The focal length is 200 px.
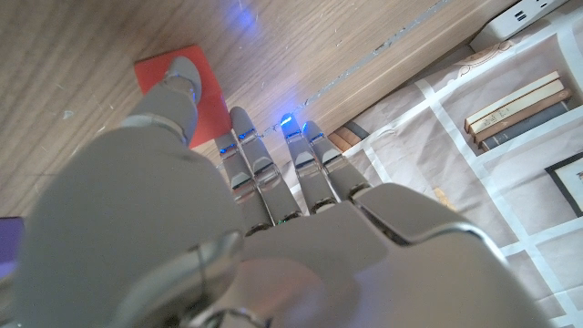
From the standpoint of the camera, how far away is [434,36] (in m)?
0.316

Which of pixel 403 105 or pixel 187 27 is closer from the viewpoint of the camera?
pixel 187 27

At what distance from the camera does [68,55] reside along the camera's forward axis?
102 mm

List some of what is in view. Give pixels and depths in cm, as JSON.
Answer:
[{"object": "red block", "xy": [214, 104], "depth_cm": 12.7}]

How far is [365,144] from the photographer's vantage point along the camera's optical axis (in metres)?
0.482

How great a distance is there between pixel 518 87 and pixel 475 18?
0.511ft

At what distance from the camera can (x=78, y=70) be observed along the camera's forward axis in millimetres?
110

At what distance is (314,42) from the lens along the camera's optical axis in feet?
0.613

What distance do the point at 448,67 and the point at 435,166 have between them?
0.185 m

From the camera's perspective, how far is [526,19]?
0.360 m

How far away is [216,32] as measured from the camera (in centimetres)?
13.0

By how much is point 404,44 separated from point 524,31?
0.893ft

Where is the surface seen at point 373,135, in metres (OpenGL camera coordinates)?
(0.202, 0.071, -0.475)

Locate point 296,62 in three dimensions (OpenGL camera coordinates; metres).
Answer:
(0.009, 0.095, -0.199)

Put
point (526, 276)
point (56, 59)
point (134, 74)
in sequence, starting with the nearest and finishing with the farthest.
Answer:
point (56, 59)
point (134, 74)
point (526, 276)

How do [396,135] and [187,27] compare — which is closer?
[187,27]

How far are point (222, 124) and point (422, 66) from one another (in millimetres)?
464

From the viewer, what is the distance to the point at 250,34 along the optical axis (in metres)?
0.145
